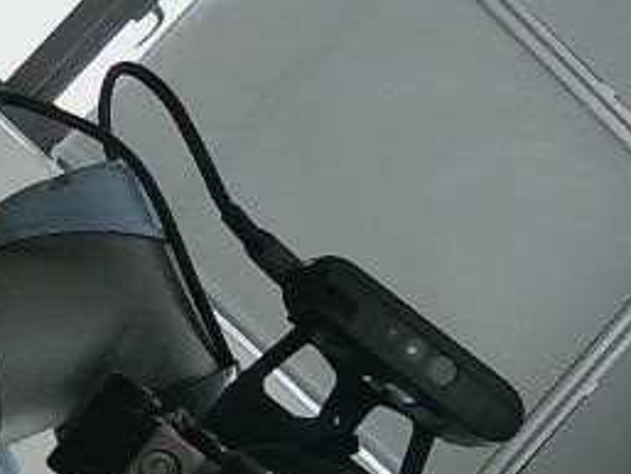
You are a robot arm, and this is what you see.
Report the point-to-point distance between point <477, 384> and point <143, 23>. [meters] 2.45m
Estimate the camera's range to point <143, 23>. [meters] Approximately 2.73m.
Distance from camera: which is greater, point <310, 94> or point <87, 340>? That would be point <310, 94>.
Estimate the camera's range to point <615, 335>. [meters] 1.42m.
Does point <477, 384> or point <534, 453> sit farther from the camera? It would be point <534, 453>.
what depth is point <158, 1> at
[meters] I'd say 2.75m.
Taking depth into account, what's the distance between point <534, 453> and point <87, 340>? [meters] Estimated: 1.03m.
